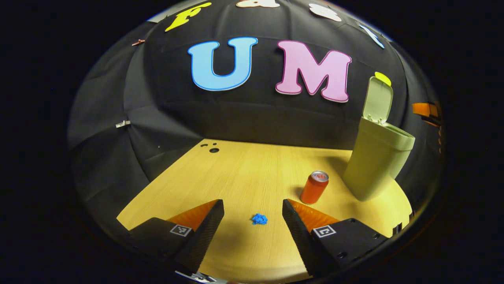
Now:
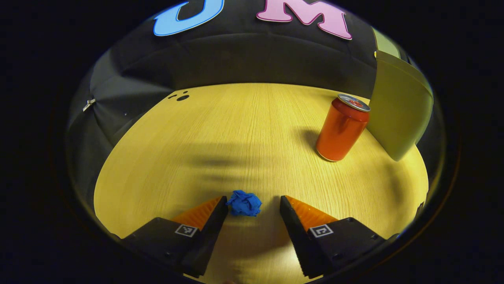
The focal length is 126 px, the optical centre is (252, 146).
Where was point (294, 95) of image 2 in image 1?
[295, 157]
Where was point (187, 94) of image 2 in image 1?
[217, 147]
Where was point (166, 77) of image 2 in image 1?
[199, 126]
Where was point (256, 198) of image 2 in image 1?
[266, 218]
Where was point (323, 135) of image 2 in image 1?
[304, 190]
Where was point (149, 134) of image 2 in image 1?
[192, 175]
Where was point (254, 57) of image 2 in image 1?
[270, 126]
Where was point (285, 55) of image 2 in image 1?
[293, 125]
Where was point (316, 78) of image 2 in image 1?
[315, 141]
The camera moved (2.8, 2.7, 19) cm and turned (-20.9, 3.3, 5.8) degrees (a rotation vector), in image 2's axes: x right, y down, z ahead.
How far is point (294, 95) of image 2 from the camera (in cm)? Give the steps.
Match in image 1: (295, 157)
Lens distortion: too large to triangulate
Depth ≈ 38.5 cm
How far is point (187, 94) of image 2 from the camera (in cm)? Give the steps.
Match in image 1: (217, 147)
Lens distortion: too large to triangulate
Depth ≈ 43.2 cm
